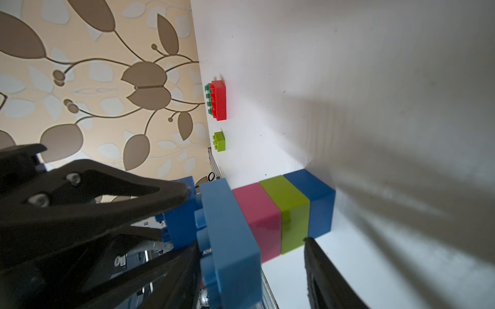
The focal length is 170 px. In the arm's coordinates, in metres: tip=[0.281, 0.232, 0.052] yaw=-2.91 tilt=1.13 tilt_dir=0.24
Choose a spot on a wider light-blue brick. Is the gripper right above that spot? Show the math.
Wider light-blue brick: at (230, 240)
Where the gripper would land: (322, 218)
Error right in the image ≈ 0.008 m (measured parallel to the ground, though from here the point appears left of the landing spot)
Error up in the image ≈ 0.025 m (measured parallel to the ground, though from here the point appears below the landing spot)
Image right, in the arm's axes = (cos(yaw), sin(yaw)) = (cos(-2.91), sin(-2.91)) = (-0.973, -0.230)
Image up, in the arm's axes = (-sin(yaw), cos(yaw)) = (0.230, -0.973)
Move = error right * image right + error up * image up = 0.008 * (-0.973, -0.230) + 0.025 * (0.230, -0.973) = (-0.002, -0.026) m
New position = tip + move = (0.281, 0.232) + (-0.002, -0.026) = (0.279, 0.206) m
Length of the move = sqrt((-0.002)^2 + (-0.026)^2) = 0.026 m
Lined up (within 0.02 m)? 0.026 >= 0.02, so no
